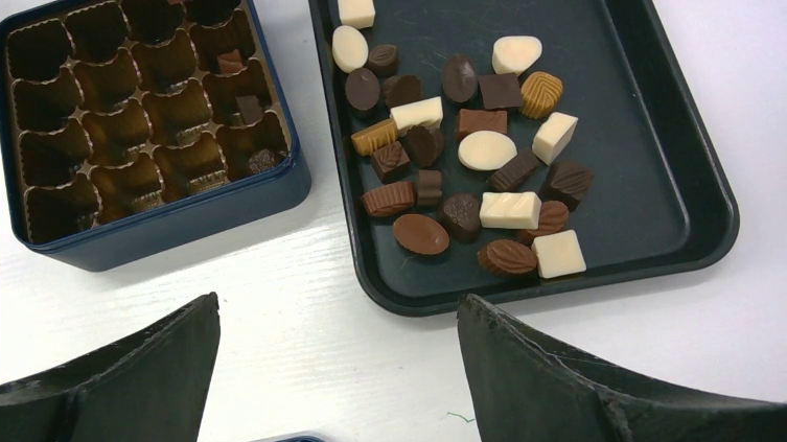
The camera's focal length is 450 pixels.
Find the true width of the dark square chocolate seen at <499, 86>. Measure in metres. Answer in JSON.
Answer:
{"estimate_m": 0.027}
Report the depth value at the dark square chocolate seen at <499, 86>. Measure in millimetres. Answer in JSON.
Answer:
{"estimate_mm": 318}
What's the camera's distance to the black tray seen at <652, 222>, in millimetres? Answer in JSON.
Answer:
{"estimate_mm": 303}
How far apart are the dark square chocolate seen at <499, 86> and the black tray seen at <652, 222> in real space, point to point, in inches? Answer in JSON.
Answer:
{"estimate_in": 5.5}
